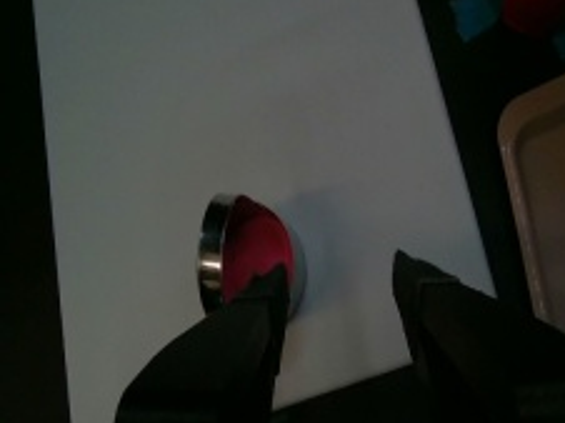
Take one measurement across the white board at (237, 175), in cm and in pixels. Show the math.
Real size ≈ 27.3 cm
Opposite edges: (50, 193), (455, 156)
Size in pixels = √((455 − 50)² + (193 − 156)²) = 407 px
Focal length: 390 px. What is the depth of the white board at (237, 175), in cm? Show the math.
Distance = focal length × real size / size in pixels = 390 × 27.3 / 407 = 26.2 cm
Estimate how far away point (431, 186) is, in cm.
22.5
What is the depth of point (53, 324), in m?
0.263
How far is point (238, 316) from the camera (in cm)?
10.2
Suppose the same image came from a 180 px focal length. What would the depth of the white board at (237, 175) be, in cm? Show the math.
Distance = focal length × real size / size in pixels = 180 × 27.3 / 407 = 12.1 cm
